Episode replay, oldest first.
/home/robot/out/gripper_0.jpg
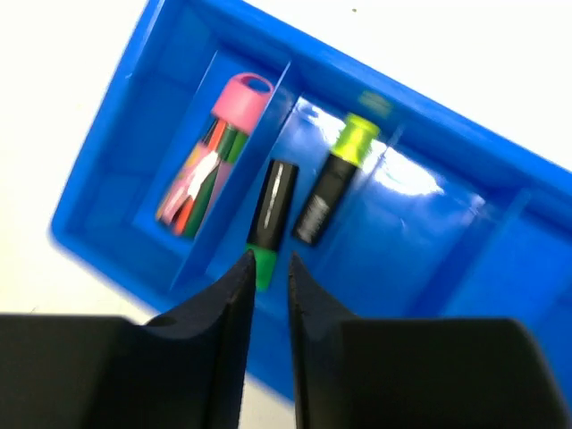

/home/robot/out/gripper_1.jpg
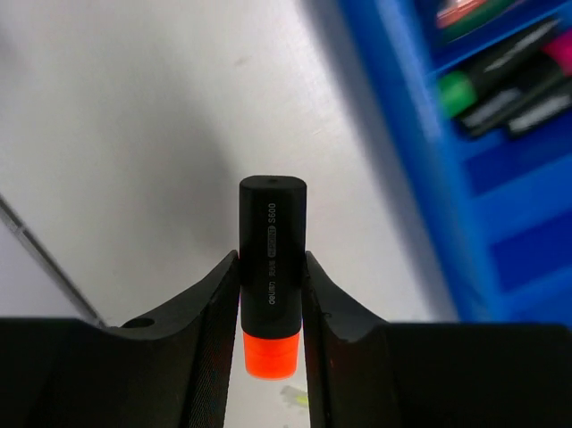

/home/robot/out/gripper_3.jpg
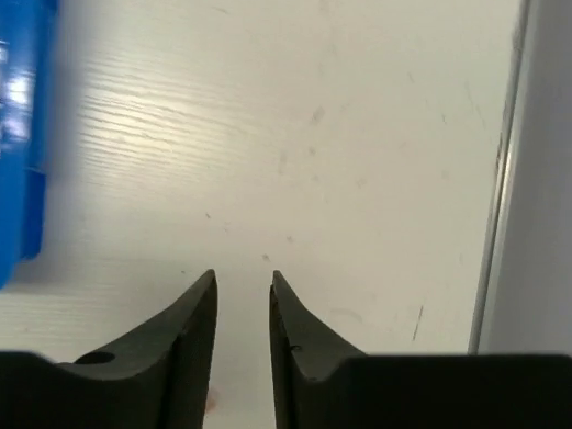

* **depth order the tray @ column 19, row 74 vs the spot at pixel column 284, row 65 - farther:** the spot at pixel column 284, row 65
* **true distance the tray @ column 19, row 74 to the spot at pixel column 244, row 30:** 16 cm
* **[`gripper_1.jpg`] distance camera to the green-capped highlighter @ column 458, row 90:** 23 cm
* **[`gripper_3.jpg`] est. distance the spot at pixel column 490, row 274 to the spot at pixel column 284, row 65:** 25 cm
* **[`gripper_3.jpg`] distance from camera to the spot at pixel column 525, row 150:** 39 cm
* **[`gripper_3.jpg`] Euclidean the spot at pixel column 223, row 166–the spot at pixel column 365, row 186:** 11 cm
